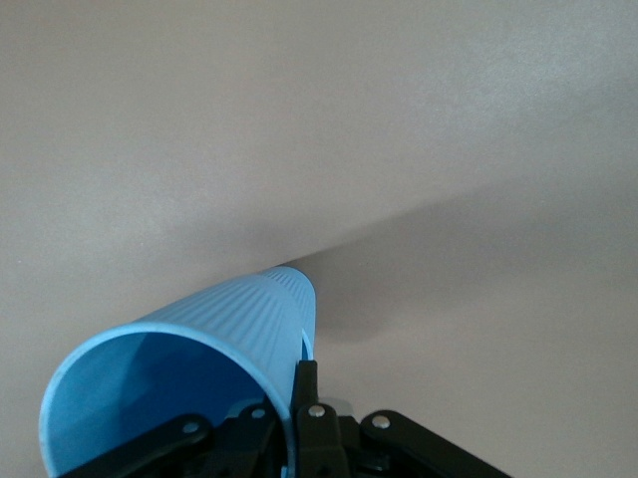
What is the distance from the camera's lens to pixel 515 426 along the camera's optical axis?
32.5cm

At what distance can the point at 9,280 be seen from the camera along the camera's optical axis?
357mm

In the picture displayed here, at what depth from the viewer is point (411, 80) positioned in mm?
280

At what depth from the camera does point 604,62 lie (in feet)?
0.855

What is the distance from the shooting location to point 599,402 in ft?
1.017

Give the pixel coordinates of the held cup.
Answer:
(200, 349)

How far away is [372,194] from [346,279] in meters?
0.072

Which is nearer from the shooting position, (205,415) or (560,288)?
(205,415)

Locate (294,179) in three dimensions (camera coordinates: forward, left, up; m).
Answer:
(0.306, 0.021, 0.048)

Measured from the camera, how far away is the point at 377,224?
305 millimetres

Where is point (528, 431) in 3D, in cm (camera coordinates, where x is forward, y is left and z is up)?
(32.4, -17.6, -16.2)

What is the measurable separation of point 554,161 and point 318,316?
0.216 metres

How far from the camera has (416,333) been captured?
0.320 meters

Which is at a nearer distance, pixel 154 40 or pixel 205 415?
pixel 205 415

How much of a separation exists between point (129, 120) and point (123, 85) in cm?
2.8

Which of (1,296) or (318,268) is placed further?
(1,296)

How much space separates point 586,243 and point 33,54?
46.0cm

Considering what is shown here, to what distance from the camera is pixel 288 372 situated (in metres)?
0.135
